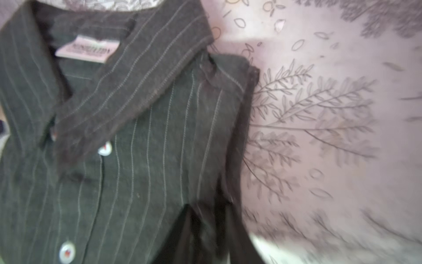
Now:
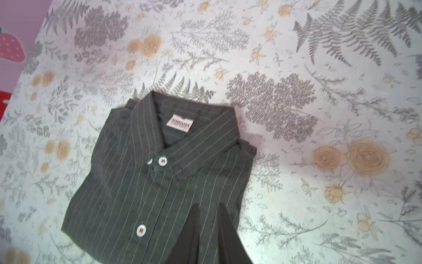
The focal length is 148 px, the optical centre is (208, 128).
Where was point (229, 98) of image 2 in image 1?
out of view
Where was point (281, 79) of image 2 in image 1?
out of view
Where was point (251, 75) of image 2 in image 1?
out of view
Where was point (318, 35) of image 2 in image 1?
out of view
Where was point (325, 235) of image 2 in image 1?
out of view
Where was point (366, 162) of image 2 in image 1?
out of view
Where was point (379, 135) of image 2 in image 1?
out of view
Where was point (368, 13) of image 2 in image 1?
out of view
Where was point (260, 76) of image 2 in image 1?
out of view
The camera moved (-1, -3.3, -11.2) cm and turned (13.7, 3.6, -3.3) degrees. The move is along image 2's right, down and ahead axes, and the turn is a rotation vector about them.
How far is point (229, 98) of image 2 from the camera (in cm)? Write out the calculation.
Match in image 1: out of view, so can't triangulate
Estimated depth ≈ 23.3 cm
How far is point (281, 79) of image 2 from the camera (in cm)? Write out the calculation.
Match in image 1: out of view, so can't triangulate
Estimated depth ≈ 21.9 cm
